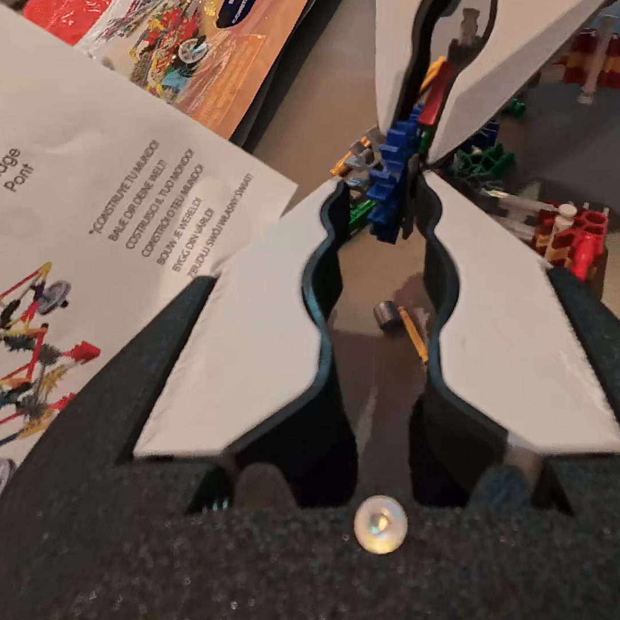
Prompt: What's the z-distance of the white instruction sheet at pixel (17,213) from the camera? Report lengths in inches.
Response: I'd estimate 4.0 inches.

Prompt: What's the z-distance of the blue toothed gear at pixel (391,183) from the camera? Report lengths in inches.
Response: I'd estimate 4.9 inches.

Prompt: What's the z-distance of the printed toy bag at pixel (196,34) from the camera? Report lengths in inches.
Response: I'd estimate 12.3 inches.

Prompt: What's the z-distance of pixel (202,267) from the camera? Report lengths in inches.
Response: I'd estimate 4.6 inches.

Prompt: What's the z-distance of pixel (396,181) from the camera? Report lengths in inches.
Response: I'd estimate 4.9 inches.

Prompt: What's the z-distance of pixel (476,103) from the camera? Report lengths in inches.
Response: I'd estimate 4.5 inches.

